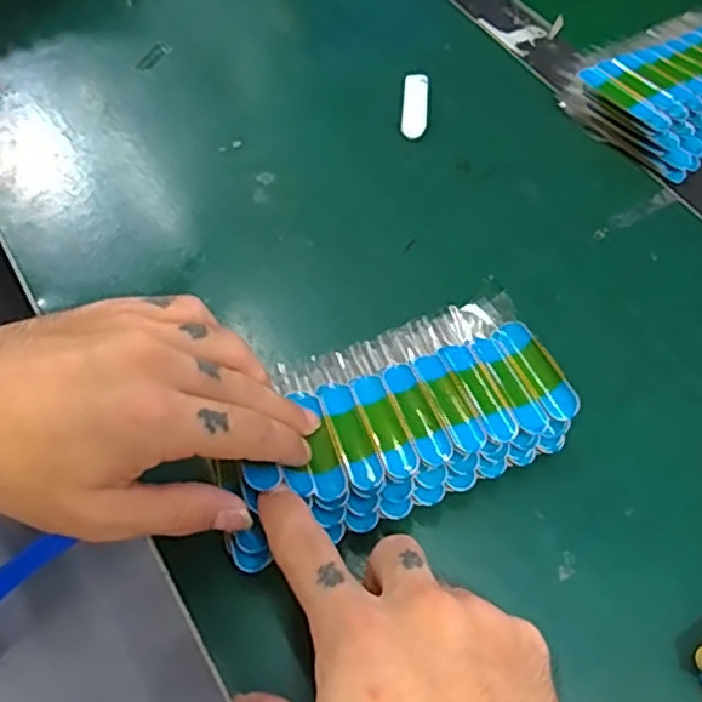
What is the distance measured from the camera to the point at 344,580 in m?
0.240

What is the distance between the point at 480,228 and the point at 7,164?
0.289 metres

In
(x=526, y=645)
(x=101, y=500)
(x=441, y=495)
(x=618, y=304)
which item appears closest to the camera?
(x=526, y=645)

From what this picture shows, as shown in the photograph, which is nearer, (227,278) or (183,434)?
(183,434)

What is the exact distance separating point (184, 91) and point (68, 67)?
86 mm

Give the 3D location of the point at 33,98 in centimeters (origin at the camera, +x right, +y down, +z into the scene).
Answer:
(-20.1, -16.1, 49.1)

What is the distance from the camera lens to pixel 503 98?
1.539 ft

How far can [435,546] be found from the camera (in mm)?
302

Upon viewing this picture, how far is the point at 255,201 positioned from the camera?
0.435m

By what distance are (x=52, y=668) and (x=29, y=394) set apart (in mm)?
983

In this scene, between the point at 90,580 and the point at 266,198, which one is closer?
the point at 266,198

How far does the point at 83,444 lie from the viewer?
0.809 ft

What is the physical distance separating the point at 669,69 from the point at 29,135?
1.321 ft

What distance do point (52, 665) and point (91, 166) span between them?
0.880 meters

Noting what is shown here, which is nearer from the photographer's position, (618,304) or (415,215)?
(618,304)

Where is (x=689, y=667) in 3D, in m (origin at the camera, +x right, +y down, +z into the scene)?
(0.137, 0.128, 0.271)

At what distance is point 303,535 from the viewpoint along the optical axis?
0.255 meters

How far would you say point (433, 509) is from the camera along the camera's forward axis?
312 millimetres

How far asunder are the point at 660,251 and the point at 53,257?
341mm

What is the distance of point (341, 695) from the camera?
8.50 inches

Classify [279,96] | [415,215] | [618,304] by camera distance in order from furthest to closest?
1. [279,96]
2. [415,215]
3. [618,304]

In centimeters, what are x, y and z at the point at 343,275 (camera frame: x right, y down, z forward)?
(-0.3, -4.2, 40.3)

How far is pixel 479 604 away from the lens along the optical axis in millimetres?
238
